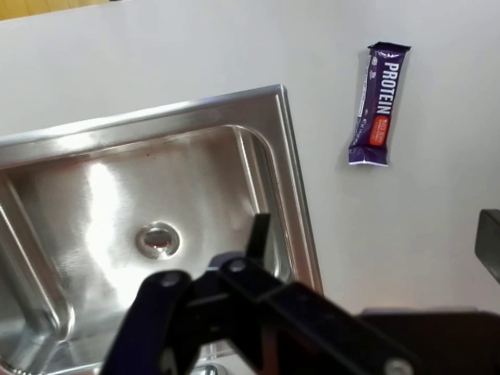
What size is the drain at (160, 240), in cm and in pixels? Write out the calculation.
Real size ≈ 6.2 cm
Endpoints: (136, 240), (178, 240)
Size in the image = 178 - 136 = 42 px
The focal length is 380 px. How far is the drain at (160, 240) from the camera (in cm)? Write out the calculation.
Depth = focal length · real size / size in the image = 380 · 6.2 / 42 = 56.1 cm
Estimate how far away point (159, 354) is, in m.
0.083
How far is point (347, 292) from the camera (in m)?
0.565
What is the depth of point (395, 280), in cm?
56.6
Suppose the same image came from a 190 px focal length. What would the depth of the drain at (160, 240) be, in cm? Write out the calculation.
Depth = focal length · real size / size in the image = 190 · 6.2 / 42 = 28.0 cm
